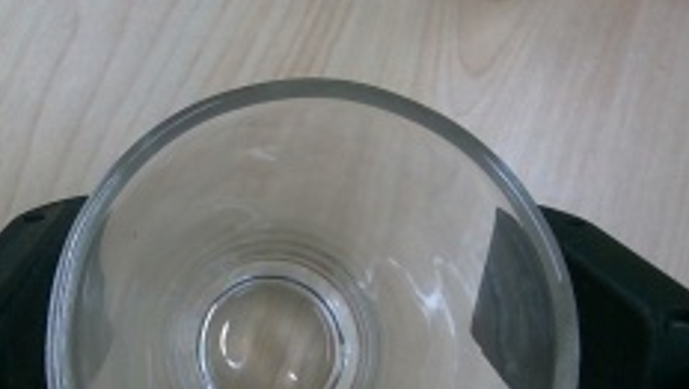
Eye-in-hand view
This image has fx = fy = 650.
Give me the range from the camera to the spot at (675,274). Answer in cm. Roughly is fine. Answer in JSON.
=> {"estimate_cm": 22}
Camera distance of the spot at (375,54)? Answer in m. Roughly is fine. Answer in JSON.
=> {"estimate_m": 0.22}
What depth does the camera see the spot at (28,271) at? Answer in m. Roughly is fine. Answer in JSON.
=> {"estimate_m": 0.08}
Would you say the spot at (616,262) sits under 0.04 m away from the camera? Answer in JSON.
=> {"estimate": false}
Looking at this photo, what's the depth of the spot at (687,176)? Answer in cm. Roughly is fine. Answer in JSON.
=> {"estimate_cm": 23}
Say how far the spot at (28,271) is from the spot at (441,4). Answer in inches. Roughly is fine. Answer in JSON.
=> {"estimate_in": 7}
